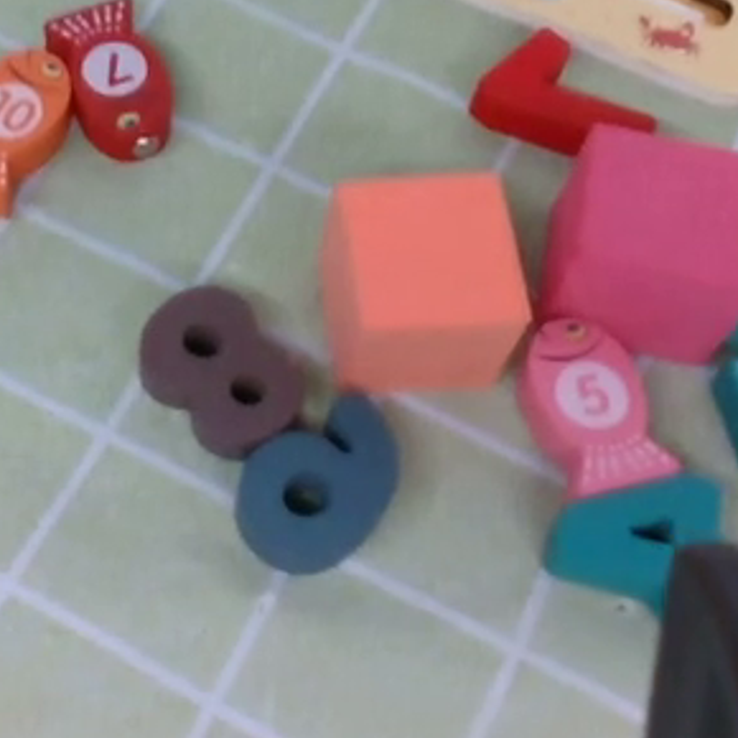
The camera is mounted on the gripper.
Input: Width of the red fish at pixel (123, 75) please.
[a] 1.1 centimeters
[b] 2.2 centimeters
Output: [b] 2.2 centimeters
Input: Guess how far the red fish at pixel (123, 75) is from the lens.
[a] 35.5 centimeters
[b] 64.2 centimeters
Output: [a] 35.5 centimeters
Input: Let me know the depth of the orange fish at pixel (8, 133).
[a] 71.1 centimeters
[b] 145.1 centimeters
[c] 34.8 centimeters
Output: [c] 34.8 centimeters
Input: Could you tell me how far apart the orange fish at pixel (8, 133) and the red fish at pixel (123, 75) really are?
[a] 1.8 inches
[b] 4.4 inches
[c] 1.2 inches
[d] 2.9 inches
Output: [c] 1.2 inches
